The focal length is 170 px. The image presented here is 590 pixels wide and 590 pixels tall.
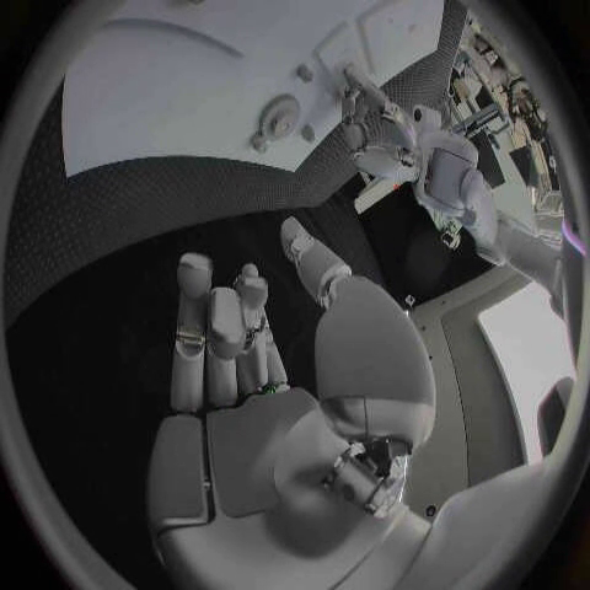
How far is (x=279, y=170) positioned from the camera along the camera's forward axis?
314 millimetres

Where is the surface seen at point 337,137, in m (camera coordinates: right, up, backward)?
(0.106, 0.287, -0.304)

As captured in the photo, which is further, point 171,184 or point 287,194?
point 287,194

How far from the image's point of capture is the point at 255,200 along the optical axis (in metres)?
0.37

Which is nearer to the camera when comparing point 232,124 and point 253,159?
point 232,124

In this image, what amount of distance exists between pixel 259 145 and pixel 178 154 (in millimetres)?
108

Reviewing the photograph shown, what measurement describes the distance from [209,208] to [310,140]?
20.5 centimetres

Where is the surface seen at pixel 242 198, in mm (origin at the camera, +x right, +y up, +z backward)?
(-102, 165, -324)

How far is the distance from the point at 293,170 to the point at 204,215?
212 millimetres

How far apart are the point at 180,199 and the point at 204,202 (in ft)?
0.17

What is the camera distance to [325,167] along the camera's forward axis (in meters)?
0.42

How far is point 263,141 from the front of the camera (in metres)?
0.19

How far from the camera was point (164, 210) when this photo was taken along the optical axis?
7.62 inches

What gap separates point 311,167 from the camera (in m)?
0.38

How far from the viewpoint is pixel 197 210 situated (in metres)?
0.26

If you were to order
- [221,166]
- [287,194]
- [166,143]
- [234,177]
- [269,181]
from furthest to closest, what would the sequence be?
[287,194]
[269,181]
[234,177]
[221,166]
[166,143]

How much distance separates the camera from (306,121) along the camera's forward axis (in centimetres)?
21.4

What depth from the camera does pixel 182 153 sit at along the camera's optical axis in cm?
14.1

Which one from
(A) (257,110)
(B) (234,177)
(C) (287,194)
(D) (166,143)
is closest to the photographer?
(D) (166,143)

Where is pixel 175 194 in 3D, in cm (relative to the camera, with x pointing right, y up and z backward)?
(-16.5, 11.4, -18.7)

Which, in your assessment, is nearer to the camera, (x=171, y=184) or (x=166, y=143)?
(x=166, y=143)

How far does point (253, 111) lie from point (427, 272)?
336.4 centimetres

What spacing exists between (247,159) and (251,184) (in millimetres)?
78
